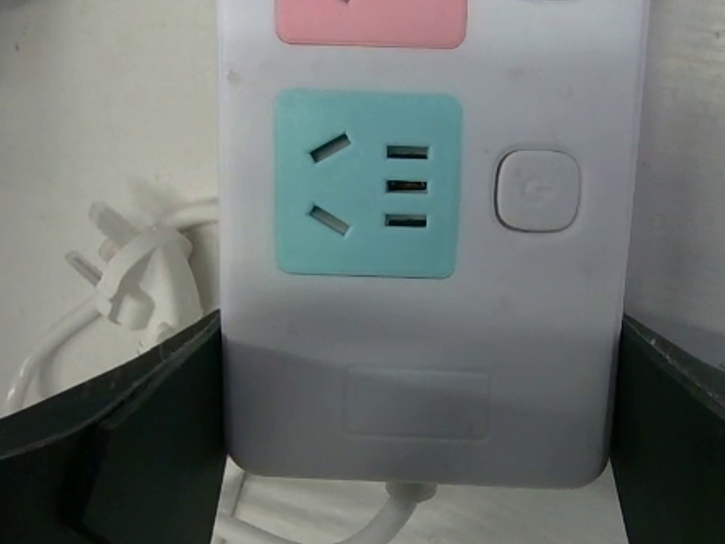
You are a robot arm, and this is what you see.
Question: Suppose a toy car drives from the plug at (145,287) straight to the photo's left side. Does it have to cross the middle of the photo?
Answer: no

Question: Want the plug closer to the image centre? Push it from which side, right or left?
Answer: left

